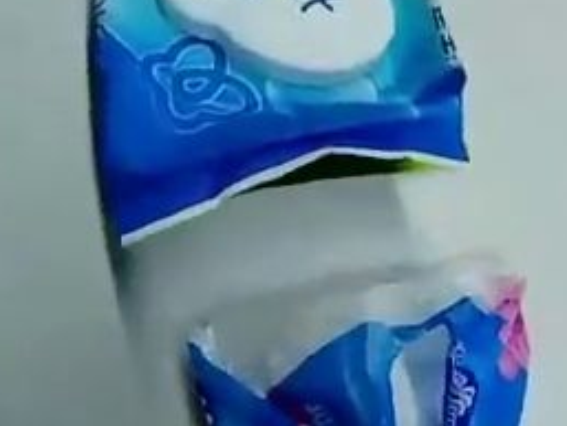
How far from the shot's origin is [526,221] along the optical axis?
0.163 meters

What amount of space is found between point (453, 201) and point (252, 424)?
11.0cm

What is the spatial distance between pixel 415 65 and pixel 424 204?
0.168ft

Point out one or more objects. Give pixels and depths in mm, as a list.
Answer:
- wipes pack [270, 1]: 130 mm

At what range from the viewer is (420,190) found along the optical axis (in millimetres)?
161

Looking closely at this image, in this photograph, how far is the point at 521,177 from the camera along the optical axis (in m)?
0.168

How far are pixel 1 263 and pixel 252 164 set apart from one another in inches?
3.89

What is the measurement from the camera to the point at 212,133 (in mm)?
116

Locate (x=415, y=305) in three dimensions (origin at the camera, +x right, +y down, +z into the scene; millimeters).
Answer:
(29, 20, 99)

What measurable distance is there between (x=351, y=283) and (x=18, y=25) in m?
0.175

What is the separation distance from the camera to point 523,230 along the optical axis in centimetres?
16.2

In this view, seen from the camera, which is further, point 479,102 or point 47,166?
point 479,102

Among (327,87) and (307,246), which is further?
(307,246)

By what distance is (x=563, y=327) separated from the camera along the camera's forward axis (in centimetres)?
15.3

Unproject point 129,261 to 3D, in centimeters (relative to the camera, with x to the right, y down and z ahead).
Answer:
(-5.0, 1.4, 14.4)

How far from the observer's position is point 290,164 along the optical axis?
11.0 centimetres

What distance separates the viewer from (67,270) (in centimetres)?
14.1

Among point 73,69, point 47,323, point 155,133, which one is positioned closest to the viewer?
point 155,133
